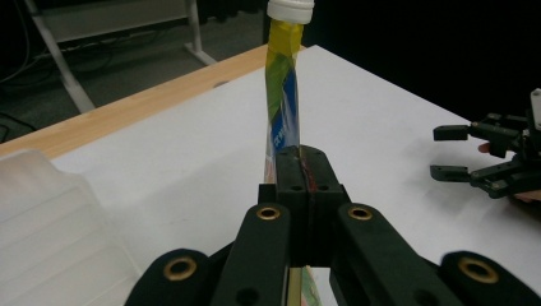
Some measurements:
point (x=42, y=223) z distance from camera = 26 cm
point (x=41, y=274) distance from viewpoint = 25 cm
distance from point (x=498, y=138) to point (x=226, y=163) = 34 cm
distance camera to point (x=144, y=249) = 28 cm
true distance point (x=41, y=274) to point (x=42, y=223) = 5 cm
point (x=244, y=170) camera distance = 36 cm
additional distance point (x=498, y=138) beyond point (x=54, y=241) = 7 cm
